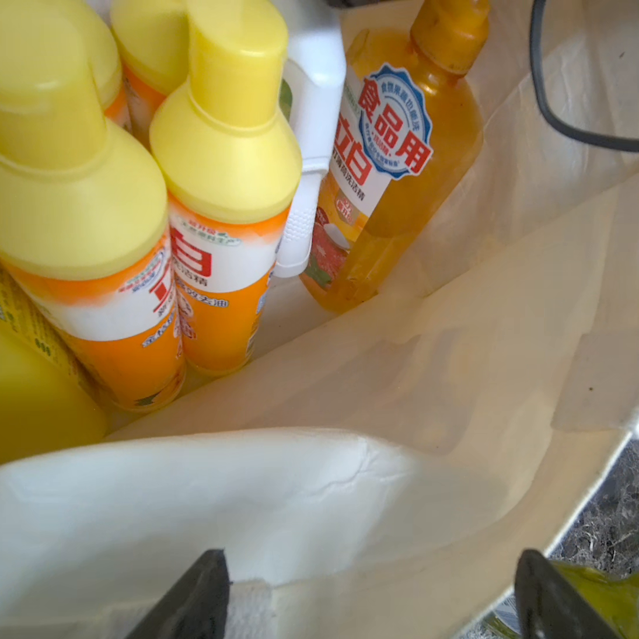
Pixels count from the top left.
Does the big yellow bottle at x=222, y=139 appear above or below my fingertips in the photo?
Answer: above
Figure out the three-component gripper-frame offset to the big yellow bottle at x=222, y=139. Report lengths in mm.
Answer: 48 mm to the left, 87 mm up, 79 mm forward
